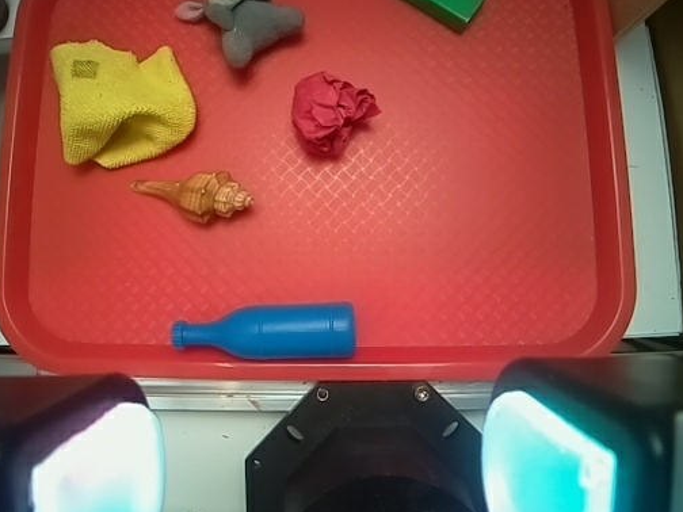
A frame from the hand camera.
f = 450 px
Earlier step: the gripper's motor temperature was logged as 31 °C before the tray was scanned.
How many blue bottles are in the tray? Just one
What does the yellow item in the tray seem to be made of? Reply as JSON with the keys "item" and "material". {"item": "yellow cloth", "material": "woven fabric"}
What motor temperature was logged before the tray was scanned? 31 °C
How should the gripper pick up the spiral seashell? Grip it gently around its wider middle, since the thin, pointed end could snap.
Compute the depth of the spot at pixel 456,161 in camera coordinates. 0.301 m.
